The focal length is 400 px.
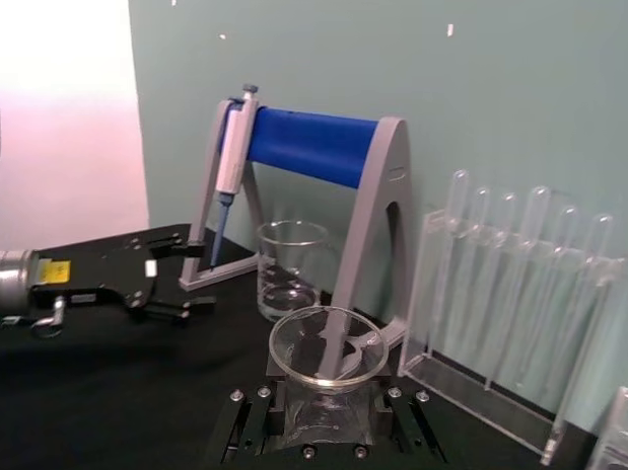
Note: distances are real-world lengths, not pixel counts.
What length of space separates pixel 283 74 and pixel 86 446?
512mm

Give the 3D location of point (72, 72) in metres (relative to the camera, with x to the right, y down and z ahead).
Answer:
(-0.517, -0.349, 0.840)

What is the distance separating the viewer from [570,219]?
12.37 inches

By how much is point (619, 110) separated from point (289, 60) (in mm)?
407

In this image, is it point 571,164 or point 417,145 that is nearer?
point 571,164

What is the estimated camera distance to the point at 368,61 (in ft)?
1.58

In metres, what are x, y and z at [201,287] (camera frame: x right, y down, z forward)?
(-0.171, 0.079, 0.603)

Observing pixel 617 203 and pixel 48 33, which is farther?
pixel 48 33

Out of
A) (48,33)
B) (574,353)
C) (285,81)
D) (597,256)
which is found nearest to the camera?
(597,256)

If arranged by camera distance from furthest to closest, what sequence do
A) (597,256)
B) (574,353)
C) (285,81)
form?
(285,81)
(574,353)
(597,256)

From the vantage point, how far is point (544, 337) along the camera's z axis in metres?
0.40

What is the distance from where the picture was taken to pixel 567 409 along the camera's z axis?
0.39m

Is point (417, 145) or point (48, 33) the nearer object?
point (417, 145)

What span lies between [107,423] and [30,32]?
0.81 m

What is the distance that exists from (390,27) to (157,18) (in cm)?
59.3

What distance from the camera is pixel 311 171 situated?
1.441 feet

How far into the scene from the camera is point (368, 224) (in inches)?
14.97

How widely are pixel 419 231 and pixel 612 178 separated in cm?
19.7

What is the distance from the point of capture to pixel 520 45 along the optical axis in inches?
14.15

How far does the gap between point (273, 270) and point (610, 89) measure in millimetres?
378

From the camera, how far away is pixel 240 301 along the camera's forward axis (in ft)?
1.88

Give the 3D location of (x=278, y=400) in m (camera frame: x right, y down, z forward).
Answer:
(-0.012, 0.058, 0.139)

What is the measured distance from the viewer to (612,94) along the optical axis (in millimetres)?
321
